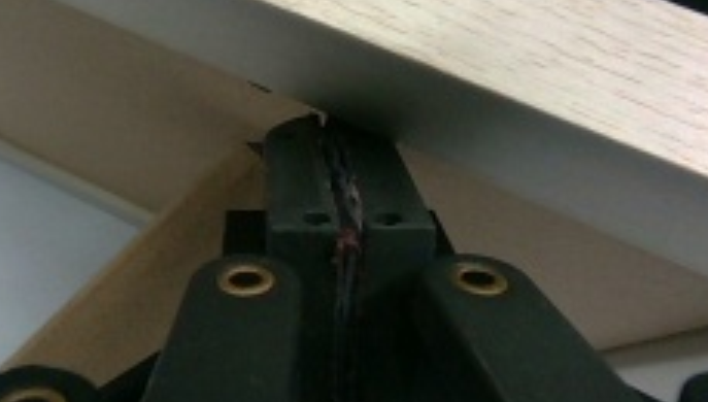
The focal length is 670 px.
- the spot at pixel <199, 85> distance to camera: 155 mm.
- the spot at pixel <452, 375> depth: 68 mm.
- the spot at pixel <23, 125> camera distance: 235 mm.
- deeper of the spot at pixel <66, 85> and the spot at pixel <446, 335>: The spot at pixel <66, 85>.
